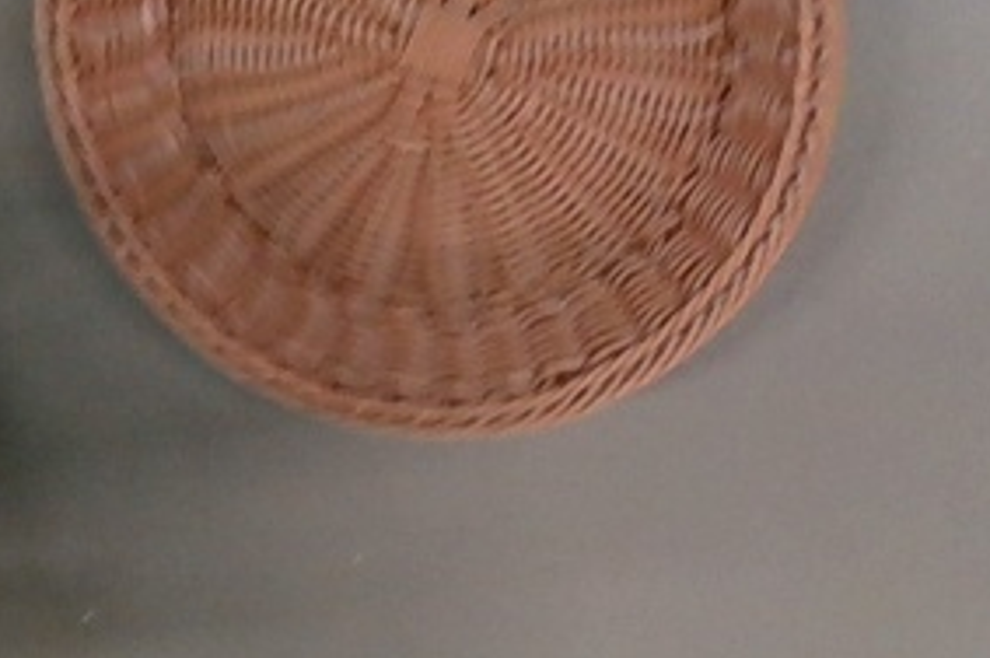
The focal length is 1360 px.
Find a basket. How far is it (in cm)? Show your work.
Pixel: (442, 12)
Edge pixels: (36, 24), (841, 24)
Size in pixels = 841 - 36 = 805 px
Real size: about 29.2 cm
Depth = focal length * real size / size in pixels = 1360 * 29.2 / 805 = 49.3 cm
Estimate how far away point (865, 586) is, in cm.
61.0
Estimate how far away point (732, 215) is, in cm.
51.6
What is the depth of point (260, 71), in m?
0.538
